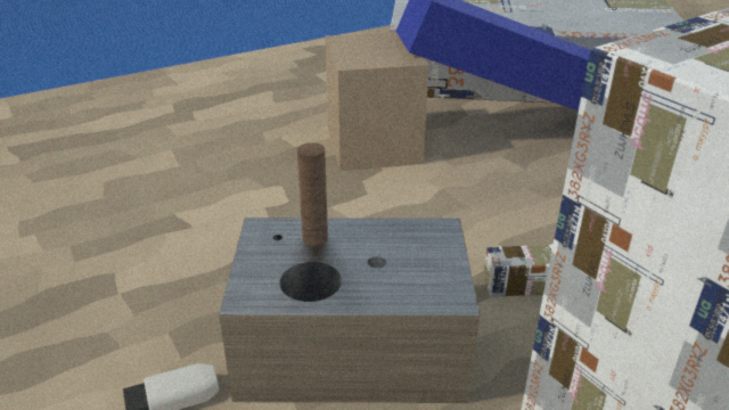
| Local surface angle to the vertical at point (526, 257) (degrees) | 90 degrees |
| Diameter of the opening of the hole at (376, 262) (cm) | 0.9 centimeters |
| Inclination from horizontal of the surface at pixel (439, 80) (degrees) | 90 degrees |
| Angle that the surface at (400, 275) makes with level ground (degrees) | 0 degrees |
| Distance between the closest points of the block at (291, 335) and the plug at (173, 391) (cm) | 0.6 centimeters |
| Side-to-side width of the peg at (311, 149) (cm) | 1.2 centimeters |
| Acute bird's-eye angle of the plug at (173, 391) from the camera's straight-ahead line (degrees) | 68 degrees |
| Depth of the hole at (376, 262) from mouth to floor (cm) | 0.3 centimeters |
